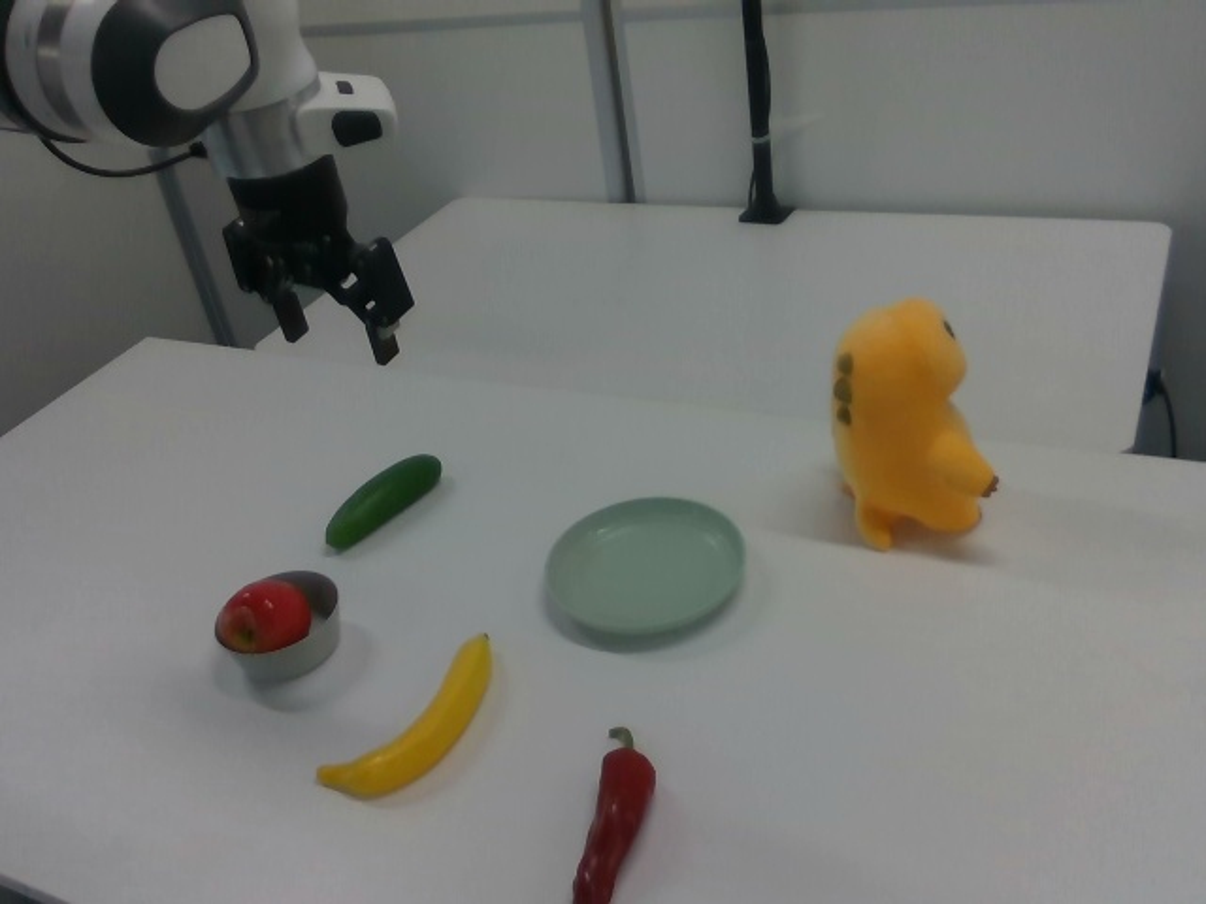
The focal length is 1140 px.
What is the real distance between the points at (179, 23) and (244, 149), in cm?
11.7
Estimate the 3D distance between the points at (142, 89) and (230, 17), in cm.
7.3
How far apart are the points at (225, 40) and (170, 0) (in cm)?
3.6
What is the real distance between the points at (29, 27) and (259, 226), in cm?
19.4
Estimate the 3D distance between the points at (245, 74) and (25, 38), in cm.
12.0
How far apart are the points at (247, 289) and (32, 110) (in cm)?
24.3
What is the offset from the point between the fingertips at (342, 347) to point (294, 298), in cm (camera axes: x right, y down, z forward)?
-3.8, -3.9, 0.3
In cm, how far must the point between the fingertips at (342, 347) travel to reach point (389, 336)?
6.2
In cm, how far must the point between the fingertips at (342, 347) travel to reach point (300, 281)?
6.8
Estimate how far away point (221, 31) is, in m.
0.667
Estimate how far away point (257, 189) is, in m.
0.783
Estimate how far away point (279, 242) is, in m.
0.805
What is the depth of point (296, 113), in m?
0.752
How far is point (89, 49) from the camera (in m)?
0.627
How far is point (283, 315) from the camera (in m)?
0.906
